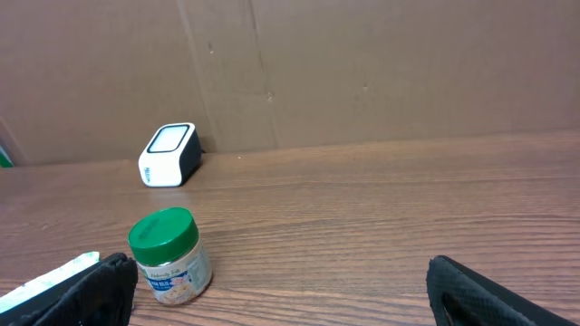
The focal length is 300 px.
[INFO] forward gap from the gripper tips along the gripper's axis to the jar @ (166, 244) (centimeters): 15
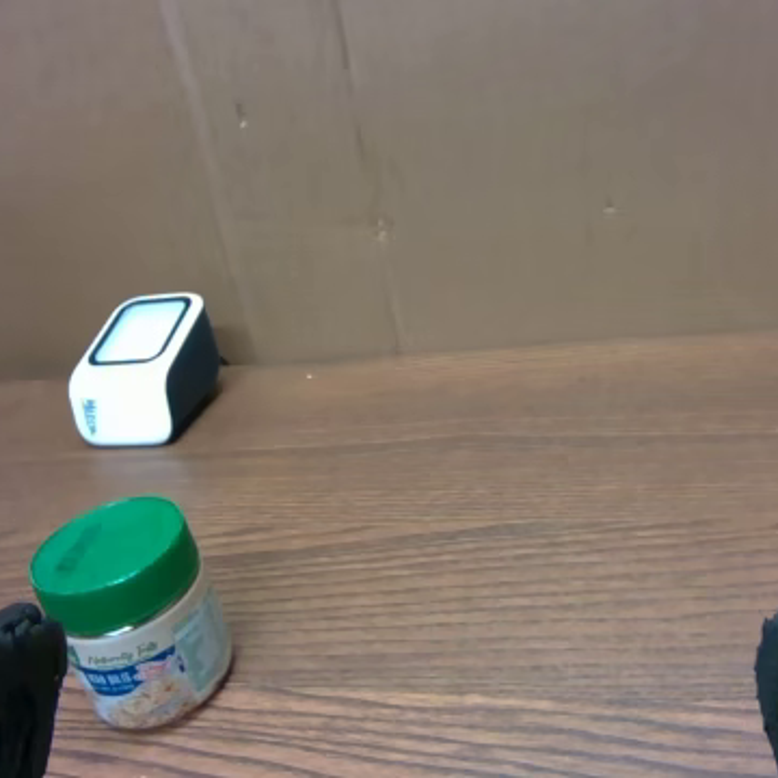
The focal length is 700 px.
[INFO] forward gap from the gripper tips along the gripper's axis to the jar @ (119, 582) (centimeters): 15
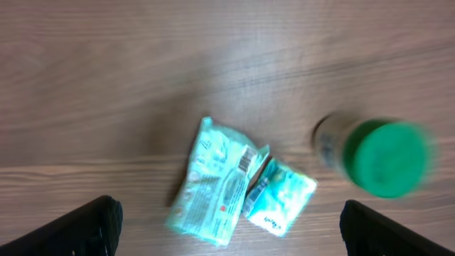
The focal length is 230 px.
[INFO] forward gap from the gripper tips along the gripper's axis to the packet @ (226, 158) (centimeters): 13
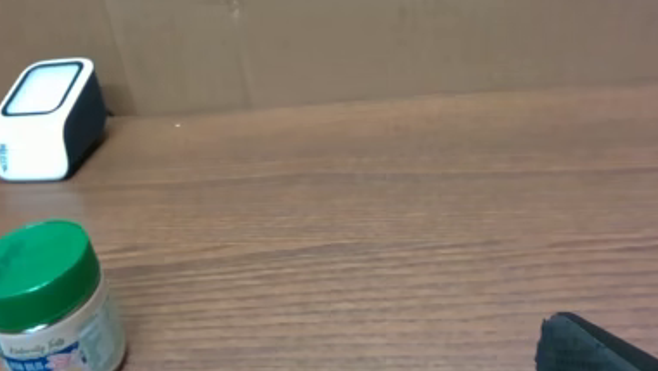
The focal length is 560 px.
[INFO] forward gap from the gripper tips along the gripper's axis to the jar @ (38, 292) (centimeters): 15
